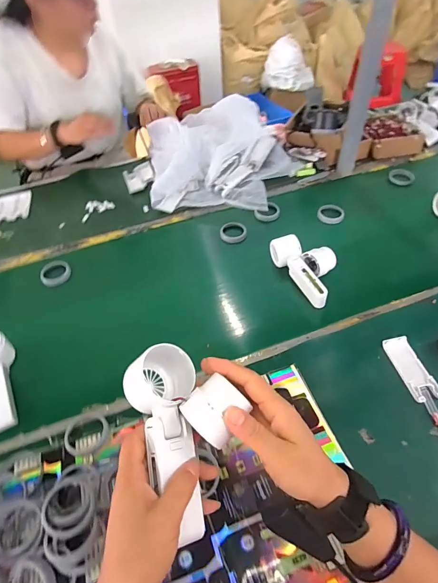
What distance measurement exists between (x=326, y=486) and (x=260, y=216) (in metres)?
0.646

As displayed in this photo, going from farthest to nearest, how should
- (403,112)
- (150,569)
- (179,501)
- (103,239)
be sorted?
(403,112) → (103,239) → (179,501) → (150,569)

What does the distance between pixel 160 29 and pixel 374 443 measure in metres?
2.757

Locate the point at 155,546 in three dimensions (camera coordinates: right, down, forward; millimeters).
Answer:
(-45, 183, 250)

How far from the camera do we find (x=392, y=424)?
483 mm

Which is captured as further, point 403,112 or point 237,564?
point 403,112

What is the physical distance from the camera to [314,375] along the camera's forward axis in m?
0.539

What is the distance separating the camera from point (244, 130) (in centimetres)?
92.4

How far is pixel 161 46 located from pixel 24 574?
281.5cm

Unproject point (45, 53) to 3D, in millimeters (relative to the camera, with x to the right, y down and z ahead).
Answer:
(-456, -624, 923)

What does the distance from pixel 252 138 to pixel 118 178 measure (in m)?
0.377

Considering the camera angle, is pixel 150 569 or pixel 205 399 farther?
pixel 205 399

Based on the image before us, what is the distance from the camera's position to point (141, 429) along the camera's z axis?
32.3 cm

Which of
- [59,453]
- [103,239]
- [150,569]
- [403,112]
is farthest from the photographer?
[403,112]

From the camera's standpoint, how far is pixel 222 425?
301 mm

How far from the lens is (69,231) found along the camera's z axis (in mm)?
828

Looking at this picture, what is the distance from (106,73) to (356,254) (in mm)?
898

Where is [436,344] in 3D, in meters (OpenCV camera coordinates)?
(0.346, 0.084, 0.557)

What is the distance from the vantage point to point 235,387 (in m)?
0.318

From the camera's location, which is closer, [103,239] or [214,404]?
[214,404]

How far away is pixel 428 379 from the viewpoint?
518 mm

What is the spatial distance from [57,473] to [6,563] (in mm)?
99

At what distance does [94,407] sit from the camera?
0.532m
